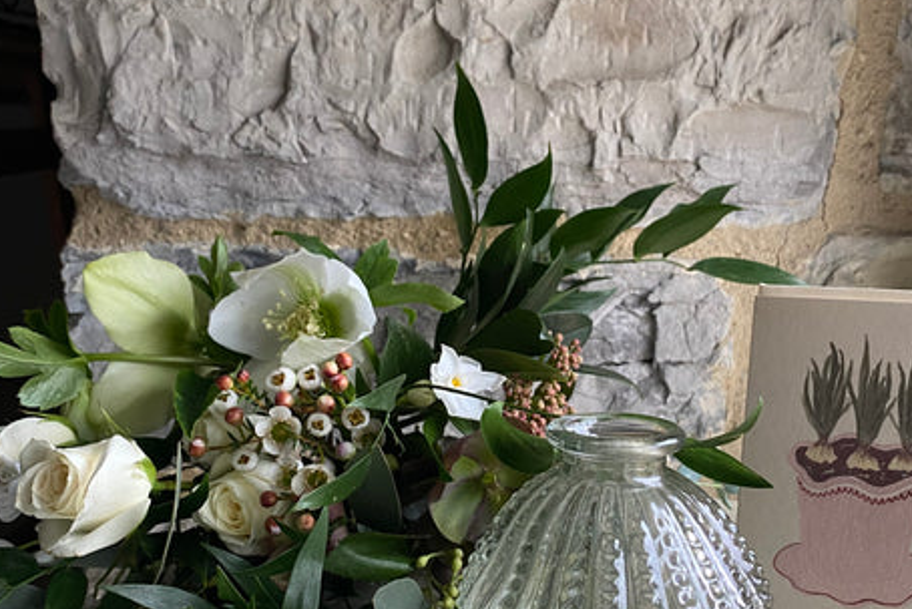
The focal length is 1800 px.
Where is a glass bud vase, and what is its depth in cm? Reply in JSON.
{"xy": [615, 607], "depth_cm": 54.9}
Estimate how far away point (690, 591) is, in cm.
55.4
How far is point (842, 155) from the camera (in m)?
0.872
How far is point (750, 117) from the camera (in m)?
0.861
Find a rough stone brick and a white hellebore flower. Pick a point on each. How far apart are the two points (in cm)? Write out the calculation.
Rough stone brick: pixel (394, 31), depth ≈ 85.7 cm
White hellebore flower: pixel (294, 312), depth ≈ 64.0 cm
Difference in the image plane ≈ 13.9 cm
Depth difference = 85.7 - 64.0 = 21.7 cm
Total distance = √(difference in the image plane² + depth difference²) = √(13.9² + 21.7²) = 25.8 cm
